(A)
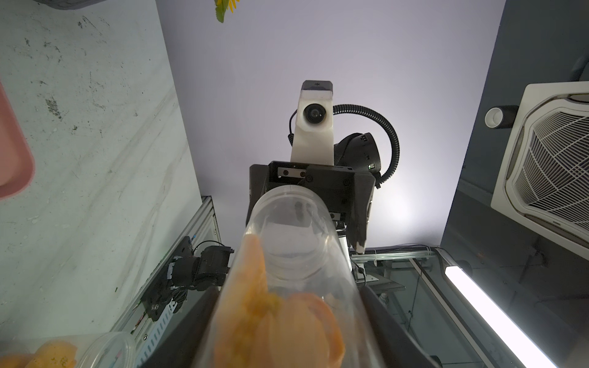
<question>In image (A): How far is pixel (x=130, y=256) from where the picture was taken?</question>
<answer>It's 0.395 m away.</answer>
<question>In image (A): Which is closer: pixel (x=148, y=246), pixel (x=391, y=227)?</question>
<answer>Pixel (x=148, y=246) is in front.</answer>
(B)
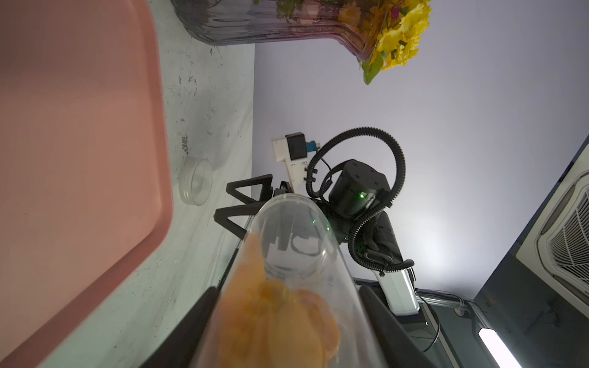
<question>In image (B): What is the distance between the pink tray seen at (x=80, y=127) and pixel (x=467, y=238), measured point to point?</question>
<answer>Estimated: 1.017 m.</answer>
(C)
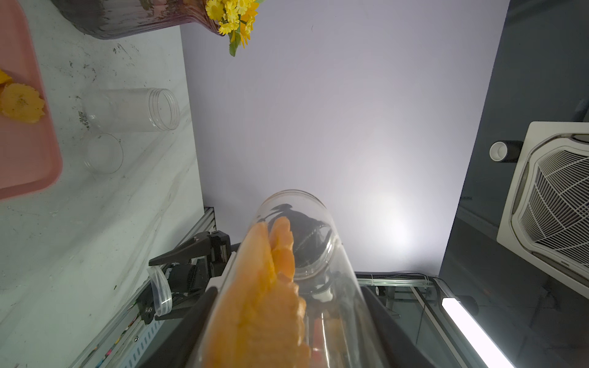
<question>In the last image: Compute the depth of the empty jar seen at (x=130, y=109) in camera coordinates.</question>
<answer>That's 0.320 m.</answer>
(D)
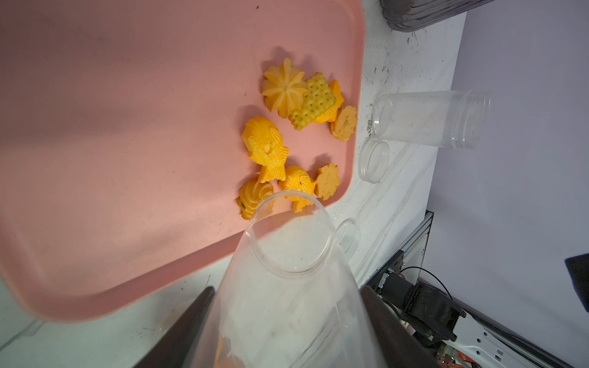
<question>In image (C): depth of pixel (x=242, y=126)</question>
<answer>Maybe 0.724 m.</answer>
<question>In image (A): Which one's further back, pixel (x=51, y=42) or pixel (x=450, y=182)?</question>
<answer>I think pixel (x=450, y=182).</answer>
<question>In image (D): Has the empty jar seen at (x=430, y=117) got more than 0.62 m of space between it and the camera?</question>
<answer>No.</answer>
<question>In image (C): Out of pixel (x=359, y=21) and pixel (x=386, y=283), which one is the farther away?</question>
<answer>Pixel (x=386, y=283) is more distant.</answer>
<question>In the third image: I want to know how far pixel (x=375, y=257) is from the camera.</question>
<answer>It's roughly 0.856 m from the lens.</answer>
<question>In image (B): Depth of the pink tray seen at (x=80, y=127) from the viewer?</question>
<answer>Around 0.137 m.</answer>
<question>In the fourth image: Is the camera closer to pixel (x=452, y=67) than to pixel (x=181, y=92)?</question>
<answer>No.</answer>
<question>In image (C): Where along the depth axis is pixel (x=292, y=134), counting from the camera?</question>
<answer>Its depth is about 0.724 m.</answer>
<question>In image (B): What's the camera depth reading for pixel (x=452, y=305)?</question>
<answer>I'd say 0.852 m.</answer>
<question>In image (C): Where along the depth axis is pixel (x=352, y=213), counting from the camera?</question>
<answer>About 0.804 m from the camera.</answer>
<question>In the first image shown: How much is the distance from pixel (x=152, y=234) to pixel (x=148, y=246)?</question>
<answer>Somewhere around 0.024 m.</answer>
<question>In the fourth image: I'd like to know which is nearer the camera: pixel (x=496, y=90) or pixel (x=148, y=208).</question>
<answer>It looks like pixel (x=148, y=208) is nearer.</answer>
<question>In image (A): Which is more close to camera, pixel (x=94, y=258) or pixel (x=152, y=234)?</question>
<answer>Pixel (x=94, y=258), by the look of it.</answer>
